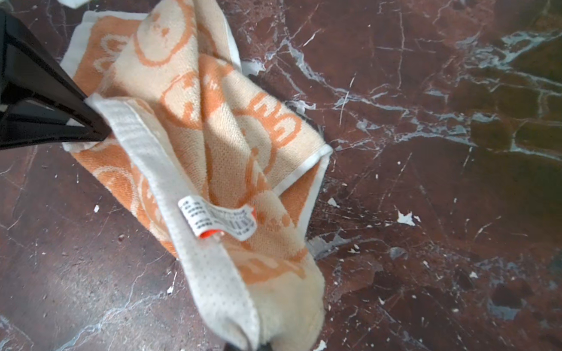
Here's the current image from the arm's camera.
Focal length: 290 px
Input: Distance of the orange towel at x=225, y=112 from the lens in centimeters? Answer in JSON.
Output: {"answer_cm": 18.0}
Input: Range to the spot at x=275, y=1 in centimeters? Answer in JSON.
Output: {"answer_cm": 25.1}
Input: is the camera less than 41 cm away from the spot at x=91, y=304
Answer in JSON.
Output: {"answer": true}
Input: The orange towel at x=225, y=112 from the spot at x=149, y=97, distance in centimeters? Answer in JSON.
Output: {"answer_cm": 5.0}
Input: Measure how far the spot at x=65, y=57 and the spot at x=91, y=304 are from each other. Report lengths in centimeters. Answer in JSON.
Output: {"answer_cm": 18.7}
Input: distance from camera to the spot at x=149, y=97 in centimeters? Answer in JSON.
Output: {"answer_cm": 17.8}
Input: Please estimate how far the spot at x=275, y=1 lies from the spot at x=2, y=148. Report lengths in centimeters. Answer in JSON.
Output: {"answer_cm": 22.4}
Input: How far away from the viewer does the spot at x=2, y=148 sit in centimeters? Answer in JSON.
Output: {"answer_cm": 15.6}
